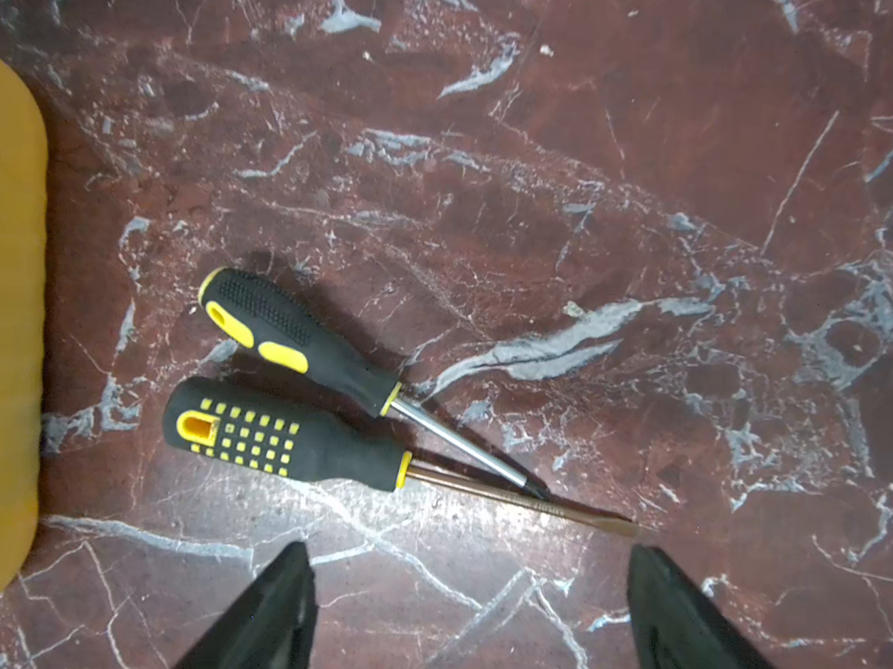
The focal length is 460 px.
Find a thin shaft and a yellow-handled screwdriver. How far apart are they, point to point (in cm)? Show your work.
Thin shaft: at (612, 524), depth ≈ 18.9 cm
Yellow-handled screwdriver: at (264, 433), depth ≈ 17.1 cm
Gap in the image plane ≈ 14.1 cm
Depth gap = 18.9 − 17.1 = 1.8 cm
Total distance = √(gap in the image plane² + depth gap²) = √(14.1² + 1.8²) = 14.2 cm
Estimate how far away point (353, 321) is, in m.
0.196
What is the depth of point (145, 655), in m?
0.201
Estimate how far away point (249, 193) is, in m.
0.197
